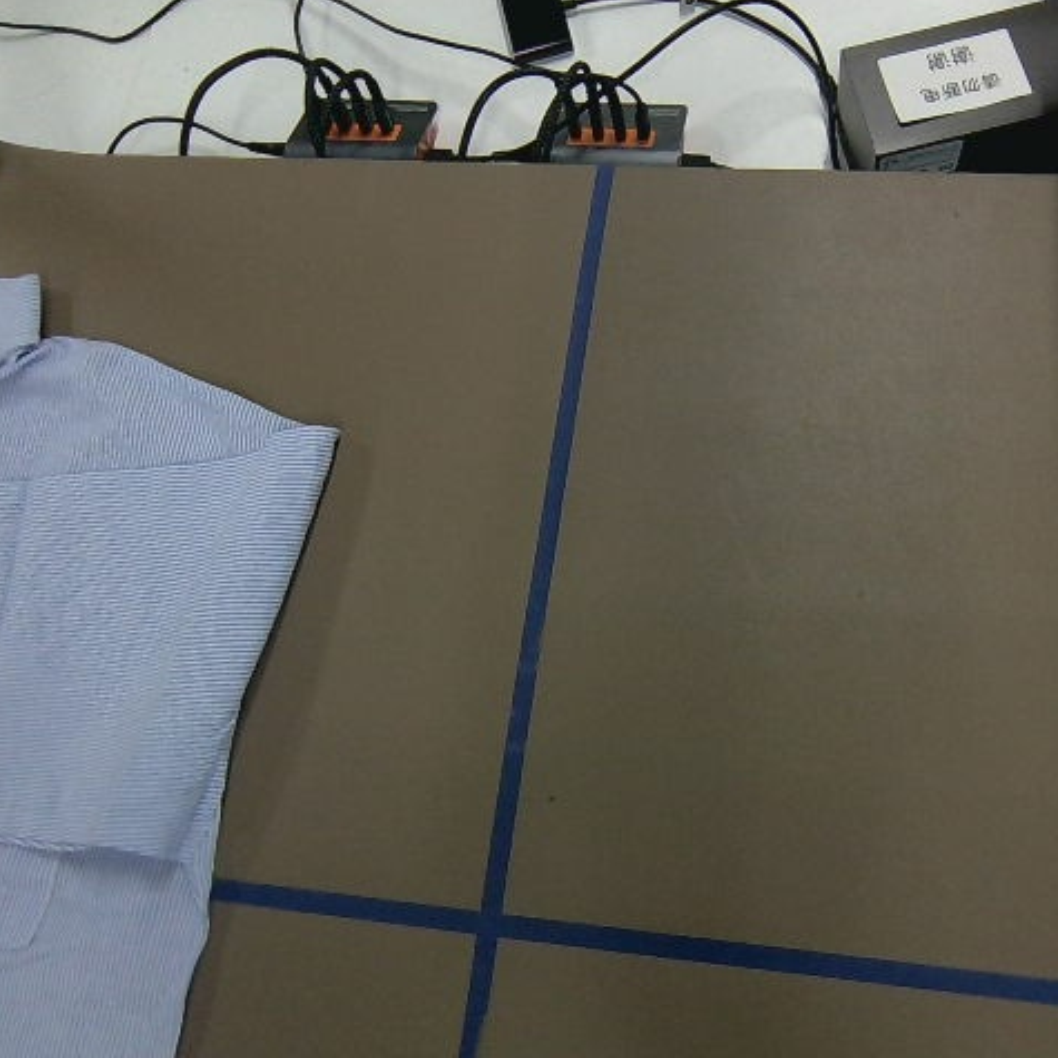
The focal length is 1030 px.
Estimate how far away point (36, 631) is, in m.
0.527
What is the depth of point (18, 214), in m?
0.608
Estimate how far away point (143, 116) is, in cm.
75.6
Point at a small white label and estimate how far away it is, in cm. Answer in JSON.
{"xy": [972, 72], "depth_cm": 61.1}
